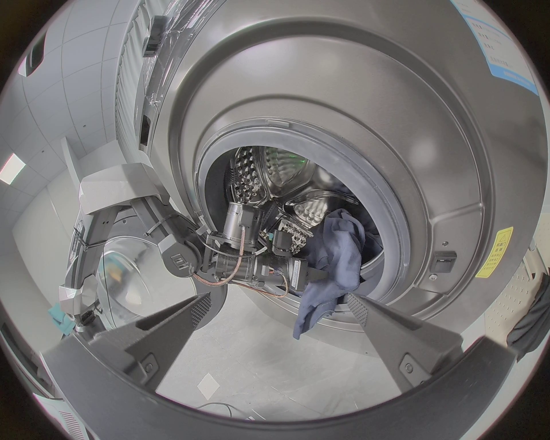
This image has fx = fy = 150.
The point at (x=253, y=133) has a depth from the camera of 11.3 cm.
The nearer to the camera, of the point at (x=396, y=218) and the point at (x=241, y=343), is the point at (x=396, y=218).
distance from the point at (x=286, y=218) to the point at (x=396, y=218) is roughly 49.8 cm
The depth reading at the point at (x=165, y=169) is 26.0 cm.
